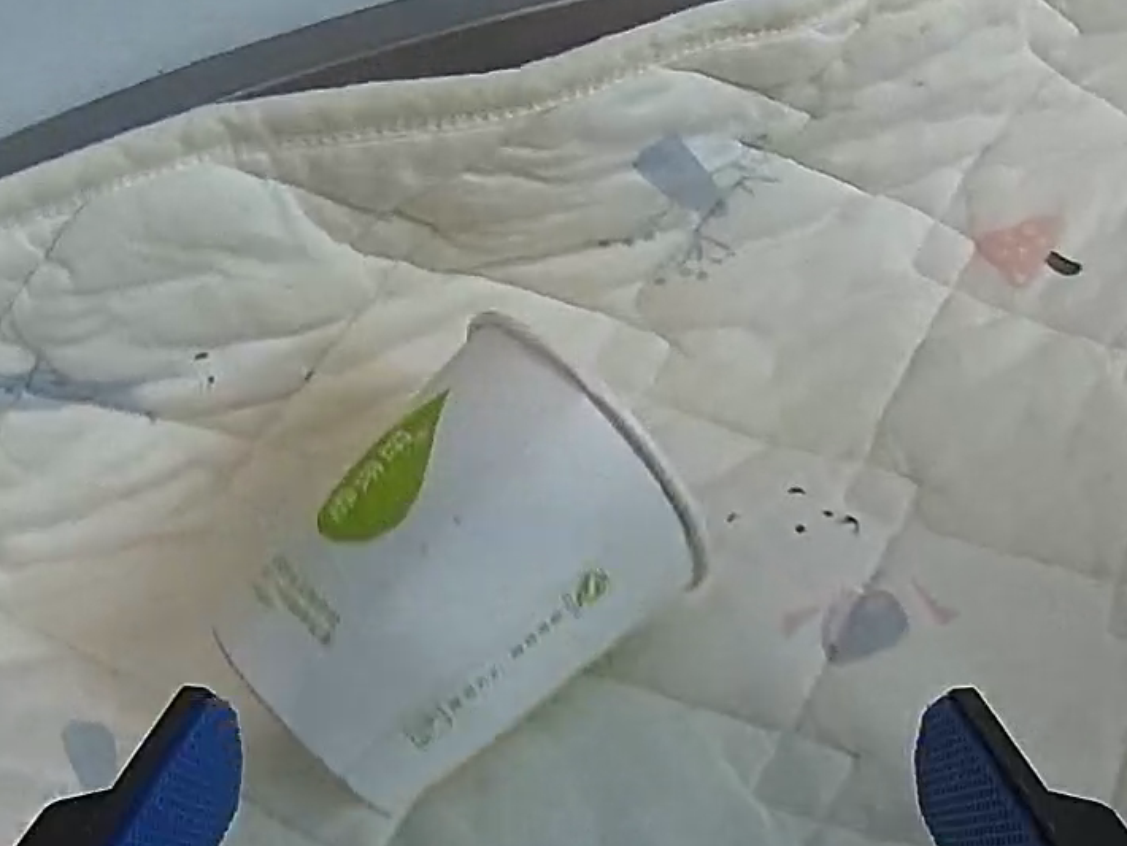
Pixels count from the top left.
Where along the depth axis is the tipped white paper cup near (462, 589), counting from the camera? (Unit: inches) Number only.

6.6

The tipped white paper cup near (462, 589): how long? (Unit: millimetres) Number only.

83

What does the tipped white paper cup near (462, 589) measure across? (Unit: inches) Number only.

2.3

